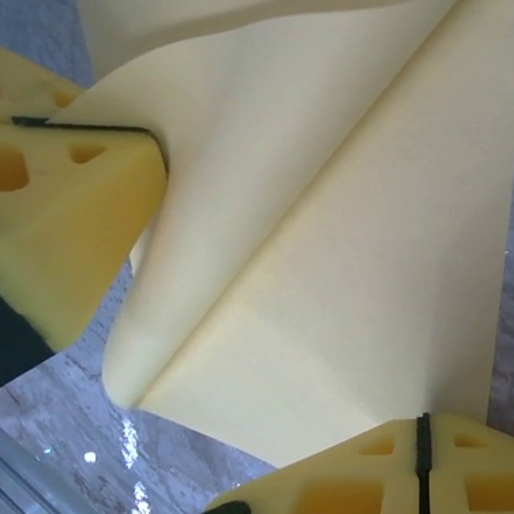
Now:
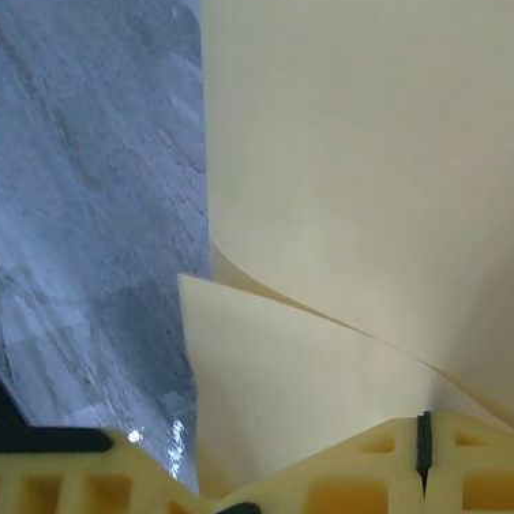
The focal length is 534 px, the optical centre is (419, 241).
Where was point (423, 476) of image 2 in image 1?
on the gripper
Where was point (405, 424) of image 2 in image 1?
on the gripper
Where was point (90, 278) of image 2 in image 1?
out of view
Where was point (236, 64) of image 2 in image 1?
out of view
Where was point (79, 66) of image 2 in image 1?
out of view
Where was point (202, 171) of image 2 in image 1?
out of view
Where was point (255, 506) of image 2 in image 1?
on the gripper
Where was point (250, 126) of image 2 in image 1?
out of view
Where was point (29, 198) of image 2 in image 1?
out of view
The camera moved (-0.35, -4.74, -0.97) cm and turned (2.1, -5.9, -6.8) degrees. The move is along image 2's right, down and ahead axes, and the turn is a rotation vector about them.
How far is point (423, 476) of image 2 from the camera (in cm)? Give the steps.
In image 1: it moves with the camera, so can't triangulate
Depth ≈ 6.9 cm
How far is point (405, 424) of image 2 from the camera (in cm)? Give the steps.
In image 1: it moves with the camera, so can't triangulate
Depth ≈ 8.6 cm
